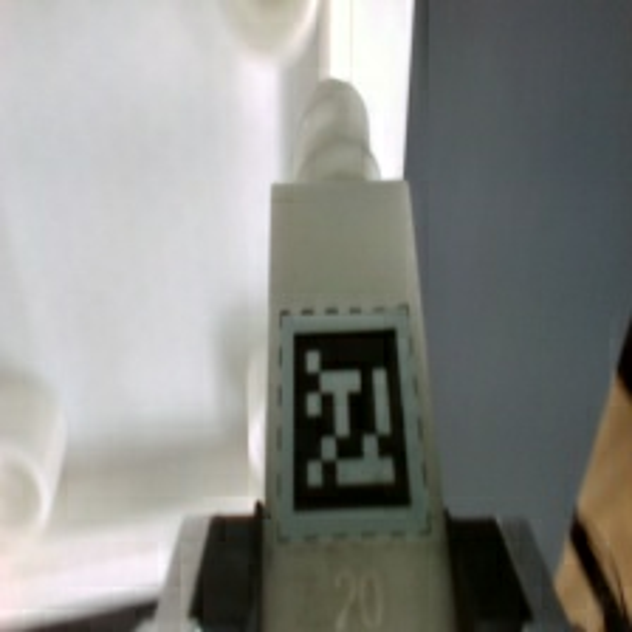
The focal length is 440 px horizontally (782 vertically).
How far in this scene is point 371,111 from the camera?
0.159 metres

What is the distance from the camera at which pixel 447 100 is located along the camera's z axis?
0.630ft

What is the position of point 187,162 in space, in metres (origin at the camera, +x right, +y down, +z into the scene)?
(-0.054, -0.034, 0.180)

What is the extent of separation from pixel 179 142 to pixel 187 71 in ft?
0.054

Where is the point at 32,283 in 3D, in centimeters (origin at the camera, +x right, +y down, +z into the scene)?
(-12.0, -0.6, 18.6)

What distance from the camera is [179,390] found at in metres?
0.216

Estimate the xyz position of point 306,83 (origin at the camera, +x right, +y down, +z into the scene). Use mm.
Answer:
(-6, -51, 178)

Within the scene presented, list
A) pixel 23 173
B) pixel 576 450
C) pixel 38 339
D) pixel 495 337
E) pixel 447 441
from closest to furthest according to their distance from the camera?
1. pixel 23 173
2. pixel 38 339
3. pixel 495 337
4. pixel 447 441
5. pixel 576 450

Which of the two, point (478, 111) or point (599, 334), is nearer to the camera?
point (478, 111)

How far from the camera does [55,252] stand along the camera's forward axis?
0.183 metres

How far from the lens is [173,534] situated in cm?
20.8

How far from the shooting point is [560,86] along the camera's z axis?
200 millimetres

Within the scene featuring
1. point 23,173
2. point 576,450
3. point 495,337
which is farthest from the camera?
point 576,450

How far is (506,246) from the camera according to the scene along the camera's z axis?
0.224m

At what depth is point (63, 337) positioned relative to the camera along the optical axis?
0.644 ft

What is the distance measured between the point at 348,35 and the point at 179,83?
0.066 metres

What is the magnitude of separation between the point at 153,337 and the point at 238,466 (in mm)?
52

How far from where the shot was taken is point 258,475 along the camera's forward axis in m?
0.208

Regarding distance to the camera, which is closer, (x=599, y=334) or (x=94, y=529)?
(x=94, y=529)

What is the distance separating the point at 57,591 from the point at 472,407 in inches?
8.65

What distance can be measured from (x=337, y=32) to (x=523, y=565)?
11.0cm

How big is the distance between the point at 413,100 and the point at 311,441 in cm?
13.4

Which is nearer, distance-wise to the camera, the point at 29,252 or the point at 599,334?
the point at 29,252
